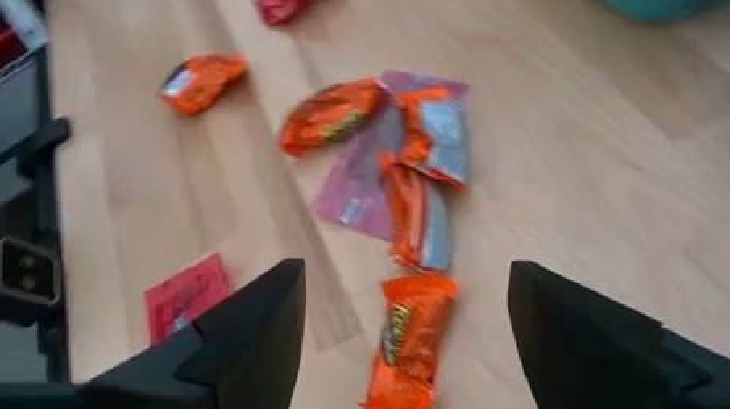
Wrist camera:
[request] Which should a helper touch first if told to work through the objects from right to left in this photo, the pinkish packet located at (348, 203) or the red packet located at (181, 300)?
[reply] the pinkish packet
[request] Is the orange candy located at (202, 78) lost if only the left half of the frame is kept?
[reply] no
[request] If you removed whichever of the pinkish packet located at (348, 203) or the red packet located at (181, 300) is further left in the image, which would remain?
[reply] the pinkish packet
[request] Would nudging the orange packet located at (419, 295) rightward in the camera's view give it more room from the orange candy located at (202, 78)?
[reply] yes
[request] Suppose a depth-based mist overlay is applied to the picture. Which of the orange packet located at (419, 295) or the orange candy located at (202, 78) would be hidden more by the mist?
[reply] the orange candy
